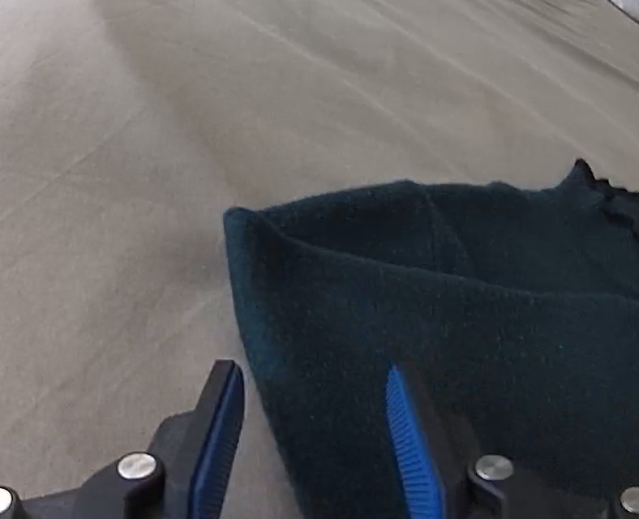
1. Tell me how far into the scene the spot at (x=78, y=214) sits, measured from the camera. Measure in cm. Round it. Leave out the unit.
15
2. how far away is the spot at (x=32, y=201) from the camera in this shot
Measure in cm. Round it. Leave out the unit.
15
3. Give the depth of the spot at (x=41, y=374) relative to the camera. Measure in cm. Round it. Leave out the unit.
12
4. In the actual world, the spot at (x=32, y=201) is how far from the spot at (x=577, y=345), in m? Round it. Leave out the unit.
0.22
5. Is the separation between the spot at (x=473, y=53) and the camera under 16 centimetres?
nope
